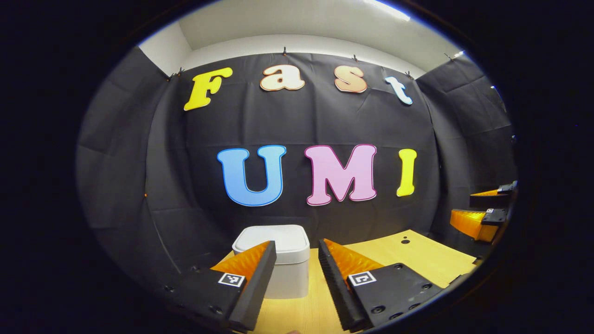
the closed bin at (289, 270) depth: 0.31 metres
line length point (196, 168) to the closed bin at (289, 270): 0.66 metres
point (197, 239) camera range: 0.64 metres
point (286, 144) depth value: 0.66 metres
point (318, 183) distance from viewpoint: 0.68 metres
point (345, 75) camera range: 0.66 metres
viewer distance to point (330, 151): 0.67 metres
